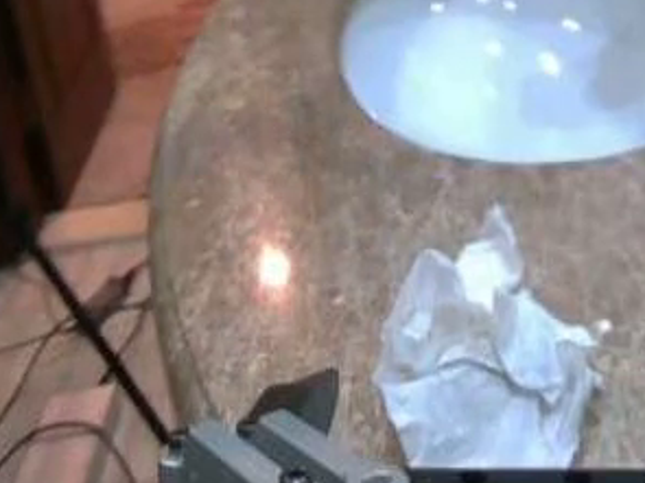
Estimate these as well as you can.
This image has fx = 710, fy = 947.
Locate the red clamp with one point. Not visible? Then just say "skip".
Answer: skip
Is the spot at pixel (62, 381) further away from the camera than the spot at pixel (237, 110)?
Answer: Yes.
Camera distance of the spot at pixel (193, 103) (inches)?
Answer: Approximately 21.8 inches.
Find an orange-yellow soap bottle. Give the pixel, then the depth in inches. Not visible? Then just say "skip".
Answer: skip
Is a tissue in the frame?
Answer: Yes.
